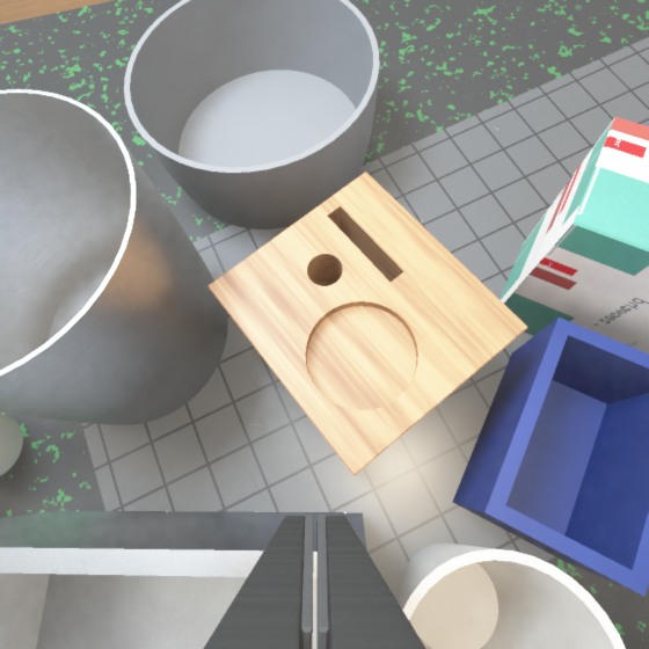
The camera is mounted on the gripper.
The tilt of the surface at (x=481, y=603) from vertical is 90 degrees.
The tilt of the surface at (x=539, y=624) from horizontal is 83 degrees.
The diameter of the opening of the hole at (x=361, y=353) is 4.7 centimetres.
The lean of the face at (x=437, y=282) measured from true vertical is 90 degrees.
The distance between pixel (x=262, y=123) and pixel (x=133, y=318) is 21.0 centimetres.
